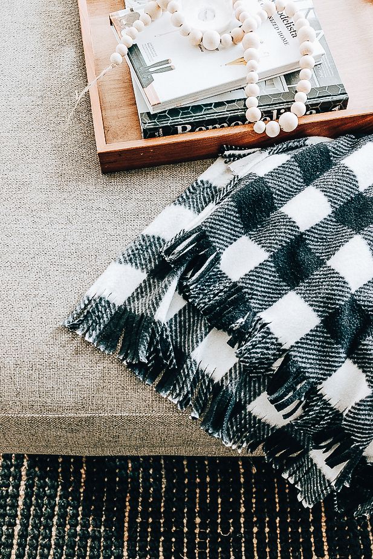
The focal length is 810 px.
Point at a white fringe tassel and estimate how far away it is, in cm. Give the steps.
Pixel: (88, 89)
Opposite edges: (66, 123), (110, 64)
Size in pixels = sqrt((110 - 66)^2 + (123 - 64)^2) = 74 px
Physical size: about 9.1 cm
Distance from the camera = focal length * physical size / size in pixels = 810 * 9.1 / 74 = 99.6 cm
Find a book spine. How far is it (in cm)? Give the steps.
Pixel: (236, 118)
Opposite edges: (142, 131), (347, 102)
Size in pixels = sqrt((347 - 142)^2 + (131 - 102)^2) = 207 px
Physical size: about 24.7 cm
Distance from the camera = focal length * physical size / size in pixels = 810 * 24.7 / 207 = 96.7 cm
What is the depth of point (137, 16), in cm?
100.9
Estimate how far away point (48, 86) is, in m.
1.027
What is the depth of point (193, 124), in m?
0.961
